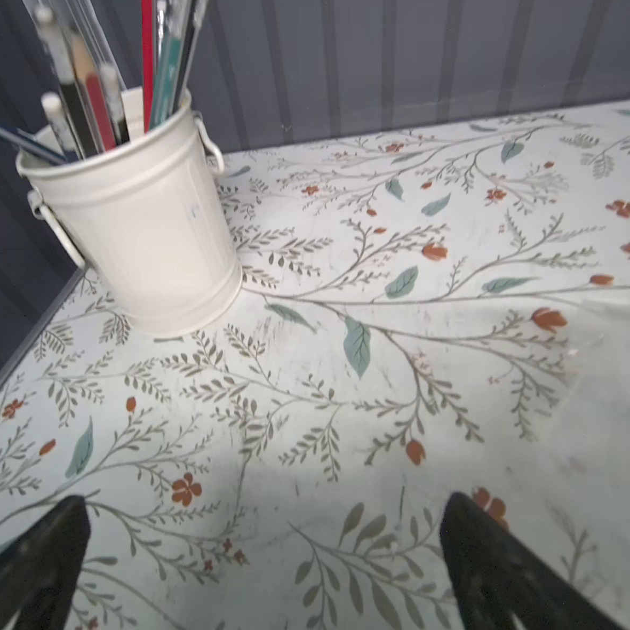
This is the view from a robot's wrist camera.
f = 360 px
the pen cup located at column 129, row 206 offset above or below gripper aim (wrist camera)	2.0 inches up
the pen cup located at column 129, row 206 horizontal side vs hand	left
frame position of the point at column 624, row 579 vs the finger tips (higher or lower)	lower
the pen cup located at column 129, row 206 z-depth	7.0 inches
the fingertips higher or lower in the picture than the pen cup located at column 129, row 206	lower
